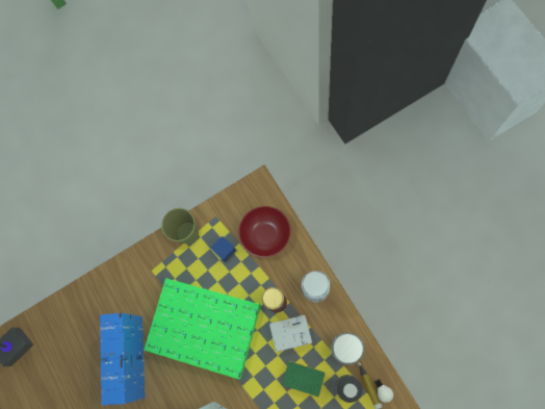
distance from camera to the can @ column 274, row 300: 4.2 ft.
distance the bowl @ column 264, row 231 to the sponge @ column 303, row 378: 1.3 ft.
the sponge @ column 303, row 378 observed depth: 4.3 ft.
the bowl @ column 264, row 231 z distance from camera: 4.7 ft.
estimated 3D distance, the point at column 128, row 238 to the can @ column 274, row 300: 4.5 ft.
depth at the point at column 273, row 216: 4.7 ft.
